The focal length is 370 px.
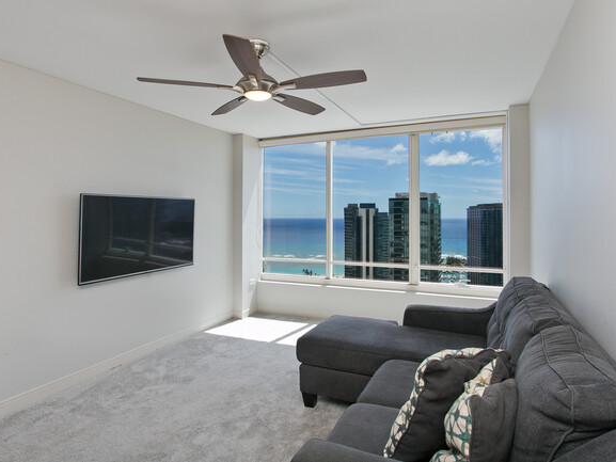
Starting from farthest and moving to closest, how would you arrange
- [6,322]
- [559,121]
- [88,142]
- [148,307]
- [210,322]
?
1. [210,322]
2. [148,307]
3. [88,142]
4. [6,322]
5. [559,121]

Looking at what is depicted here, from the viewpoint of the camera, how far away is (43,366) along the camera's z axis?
2980 millimetres

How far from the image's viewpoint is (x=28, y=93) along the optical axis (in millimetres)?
2875

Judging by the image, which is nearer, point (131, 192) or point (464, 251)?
point (131, 192)

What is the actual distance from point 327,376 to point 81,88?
311 cm

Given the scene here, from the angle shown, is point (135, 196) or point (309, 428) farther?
point (135, 196)

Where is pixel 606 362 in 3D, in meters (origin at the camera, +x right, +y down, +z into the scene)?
(0.98, 0.43, 1.16)

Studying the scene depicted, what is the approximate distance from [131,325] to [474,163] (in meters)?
4.17

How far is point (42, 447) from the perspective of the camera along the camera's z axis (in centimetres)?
230

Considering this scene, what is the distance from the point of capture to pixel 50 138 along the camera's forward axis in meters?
3.02

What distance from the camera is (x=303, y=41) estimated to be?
2.38 m

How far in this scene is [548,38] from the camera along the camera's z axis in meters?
2.28

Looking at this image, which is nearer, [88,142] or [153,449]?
[153,449]

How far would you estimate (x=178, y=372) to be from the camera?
3335mm

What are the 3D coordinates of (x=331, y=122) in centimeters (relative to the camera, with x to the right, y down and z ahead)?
(29, -130, 440)

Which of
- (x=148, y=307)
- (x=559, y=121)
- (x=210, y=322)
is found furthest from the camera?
(x=210, y=322)

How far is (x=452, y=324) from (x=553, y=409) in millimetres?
1902

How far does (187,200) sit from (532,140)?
3638 millimetres

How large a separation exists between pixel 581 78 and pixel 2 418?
4.16 m

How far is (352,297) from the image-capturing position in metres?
4.80

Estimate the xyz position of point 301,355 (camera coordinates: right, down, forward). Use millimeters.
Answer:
(-44, 903, 2664)

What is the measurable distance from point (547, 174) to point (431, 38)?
1305mm

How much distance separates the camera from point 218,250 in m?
4.91
